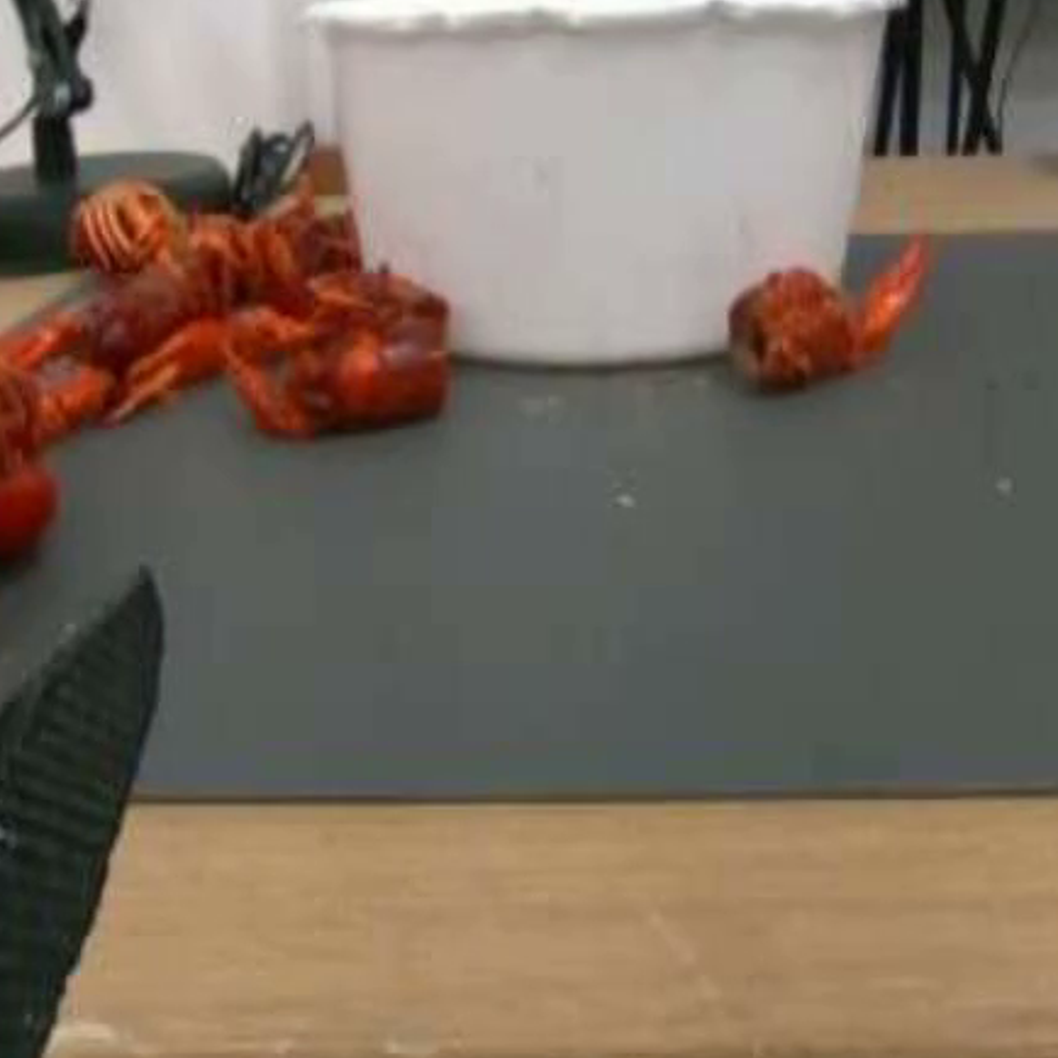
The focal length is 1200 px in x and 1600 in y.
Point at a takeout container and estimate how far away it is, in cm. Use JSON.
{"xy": [586, 159], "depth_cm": 37.1}
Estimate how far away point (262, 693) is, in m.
0.24
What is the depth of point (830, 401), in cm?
37.0
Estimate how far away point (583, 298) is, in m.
0.39
